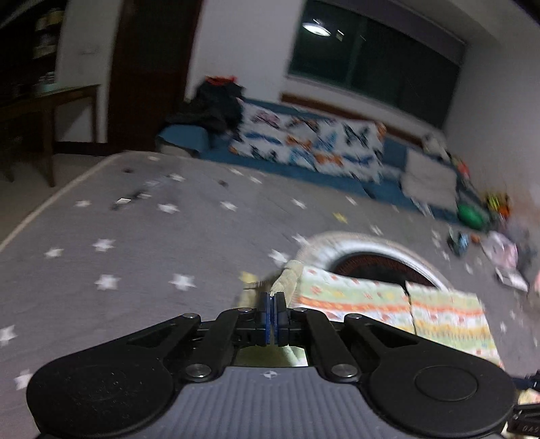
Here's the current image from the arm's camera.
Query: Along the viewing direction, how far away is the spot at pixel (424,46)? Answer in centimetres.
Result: I'd estimate 185.8 cm.
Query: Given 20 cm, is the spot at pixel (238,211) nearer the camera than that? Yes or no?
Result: No
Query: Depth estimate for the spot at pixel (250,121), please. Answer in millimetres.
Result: Estimated at 1693 mm.
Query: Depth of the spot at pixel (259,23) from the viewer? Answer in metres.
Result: It's roughly 1.440 m from the lens.
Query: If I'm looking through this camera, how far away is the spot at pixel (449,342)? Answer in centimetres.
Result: Roughly 25.5 cm.
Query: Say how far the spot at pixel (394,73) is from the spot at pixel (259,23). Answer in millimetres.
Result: Roughly 1640 mm.
